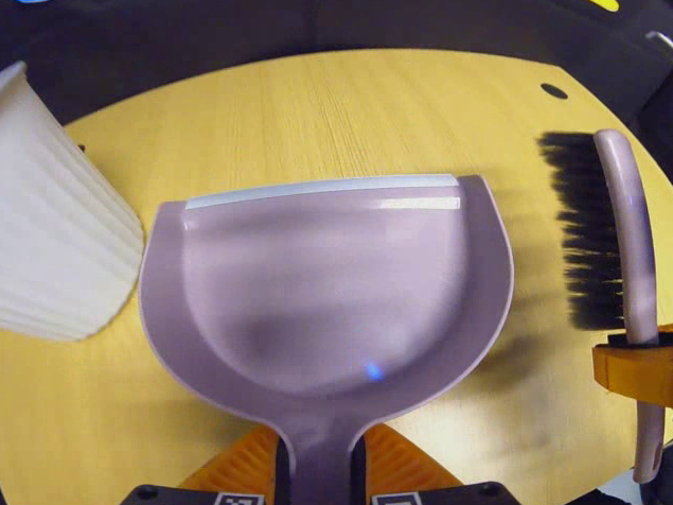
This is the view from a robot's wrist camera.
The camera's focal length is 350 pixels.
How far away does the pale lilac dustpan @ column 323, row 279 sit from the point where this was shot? 0.160m
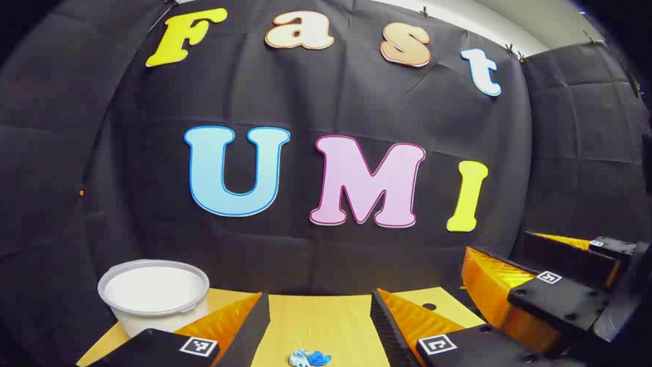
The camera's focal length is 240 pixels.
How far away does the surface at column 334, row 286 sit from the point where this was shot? 0.623m
